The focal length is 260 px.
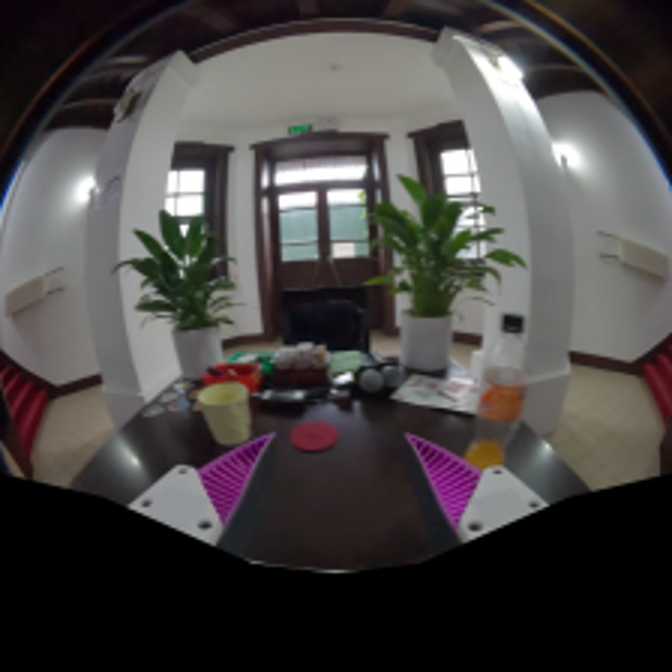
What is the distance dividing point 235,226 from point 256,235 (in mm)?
444

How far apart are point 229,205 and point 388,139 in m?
3.10

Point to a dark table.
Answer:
(331, 496)

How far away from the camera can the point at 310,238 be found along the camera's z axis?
4522 millimetres

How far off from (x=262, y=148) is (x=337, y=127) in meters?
1.40

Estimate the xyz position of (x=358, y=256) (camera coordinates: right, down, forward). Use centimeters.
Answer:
(37.4, -141.6, 460.9)

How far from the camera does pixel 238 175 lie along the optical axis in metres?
3.83

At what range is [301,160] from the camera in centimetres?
412.1

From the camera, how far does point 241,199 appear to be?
395.8 centimetres

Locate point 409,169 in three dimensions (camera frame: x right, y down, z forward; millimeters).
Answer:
(1264, -2911, 3833)

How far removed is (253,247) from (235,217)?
67.4 centimetres

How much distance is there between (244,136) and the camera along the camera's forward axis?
11.830ft

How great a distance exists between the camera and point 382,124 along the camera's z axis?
3579mm

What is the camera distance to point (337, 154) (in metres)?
4.10

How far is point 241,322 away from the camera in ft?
14.77
